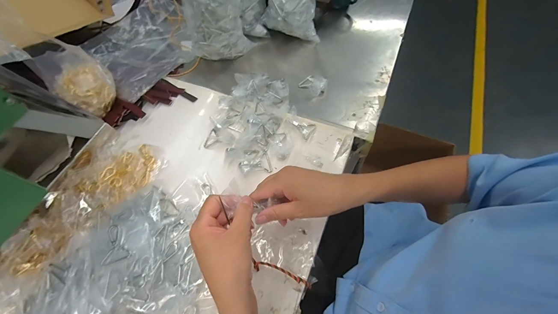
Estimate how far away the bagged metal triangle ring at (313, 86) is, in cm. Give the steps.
Edges: (297, 86), (327, 86)
Real size ≈ 7.0 cm
Size in pixels = 327 − 297 = 30 px
Focal length ≈ 250 px
Distance from the camera = focal length × real size ÷ size in pixels = 250 × 7.0 ÷ 30 = 58.3 cm
